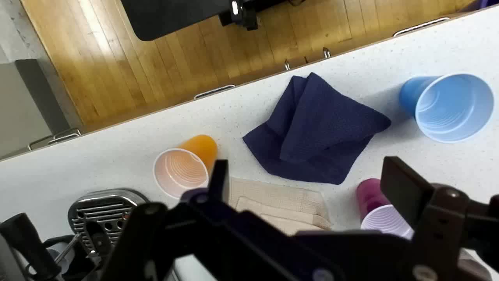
Tell me the width of the dark blue cloth at column 323, row 125 in the real world. Tell me briefly.

Approximately 17.4 centimetres.

Distance, the dark blue cloth at column 323, row 125 to the folded beige cloth at column 280, row 199? Tell me briefly.

Looks like 18.6 centimetres.

Estimate depth: the dark blue cloth at column 323, row 125. Answer in a sentence.

The depth is 45.9 centimetres.

